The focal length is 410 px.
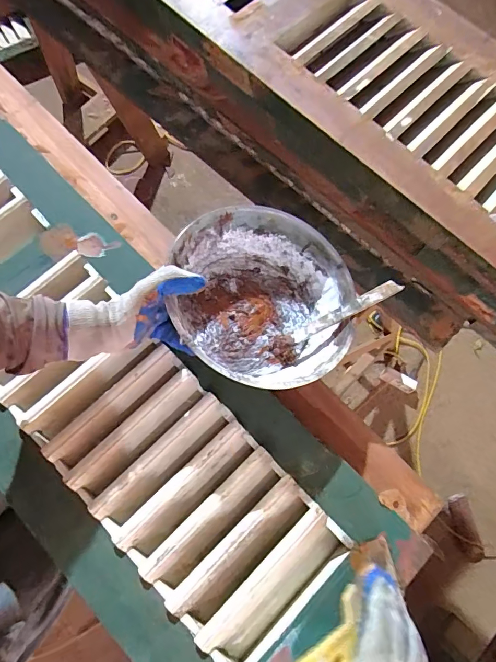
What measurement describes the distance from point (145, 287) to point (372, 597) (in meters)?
0.34

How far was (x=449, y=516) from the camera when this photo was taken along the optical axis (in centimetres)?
115.2

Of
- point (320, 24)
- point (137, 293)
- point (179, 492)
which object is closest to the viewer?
point (137, 293)

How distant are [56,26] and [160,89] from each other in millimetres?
285

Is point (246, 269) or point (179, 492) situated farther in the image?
point (246, 269)

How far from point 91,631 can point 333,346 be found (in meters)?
1.06

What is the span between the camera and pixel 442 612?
1.05 metres

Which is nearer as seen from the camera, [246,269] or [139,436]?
[139,436]

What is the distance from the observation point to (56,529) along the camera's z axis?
420 mm

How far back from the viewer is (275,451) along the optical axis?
0.45m

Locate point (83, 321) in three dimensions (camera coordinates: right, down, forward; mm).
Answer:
(-155, -9, 382)

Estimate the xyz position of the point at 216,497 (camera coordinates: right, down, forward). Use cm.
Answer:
(-3.3, 17.5, 42.8)

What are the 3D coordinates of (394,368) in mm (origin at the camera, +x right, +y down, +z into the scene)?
(454, 117, 1260)

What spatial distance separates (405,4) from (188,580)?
0.79m

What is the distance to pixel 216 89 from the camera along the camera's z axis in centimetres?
62.0

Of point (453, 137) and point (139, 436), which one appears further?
point (453, 137)

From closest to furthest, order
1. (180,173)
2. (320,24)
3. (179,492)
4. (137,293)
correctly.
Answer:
(137,293), (179,492), (320,24), (180,173)

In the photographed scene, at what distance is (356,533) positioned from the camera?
1.411 ft

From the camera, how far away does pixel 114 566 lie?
0.41 m

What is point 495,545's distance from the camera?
3.797 ft

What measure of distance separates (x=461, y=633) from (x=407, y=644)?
87.9 cm

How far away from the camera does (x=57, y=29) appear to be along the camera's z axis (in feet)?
2.54

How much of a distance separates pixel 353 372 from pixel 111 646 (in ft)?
3.17
